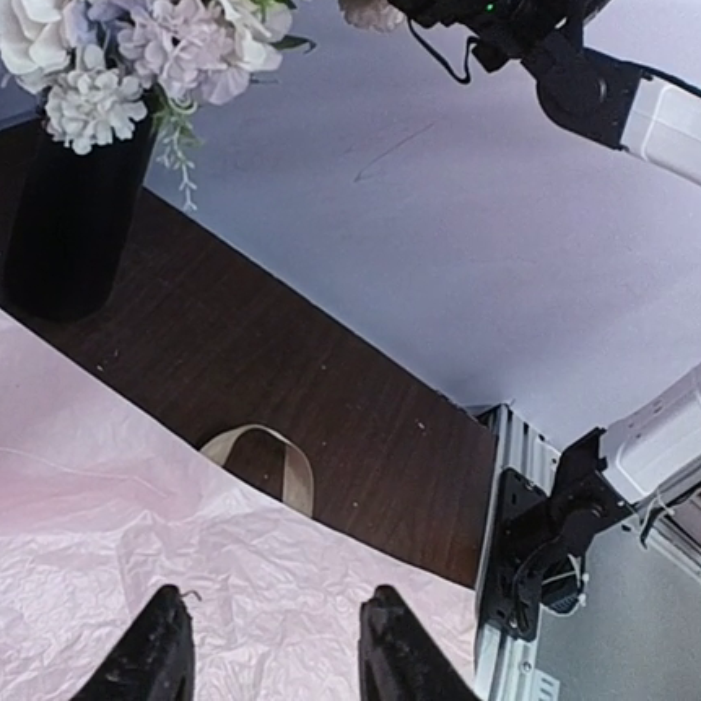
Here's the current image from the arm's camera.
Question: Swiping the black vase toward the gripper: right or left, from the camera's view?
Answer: right

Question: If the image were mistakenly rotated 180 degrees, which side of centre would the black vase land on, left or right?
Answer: right

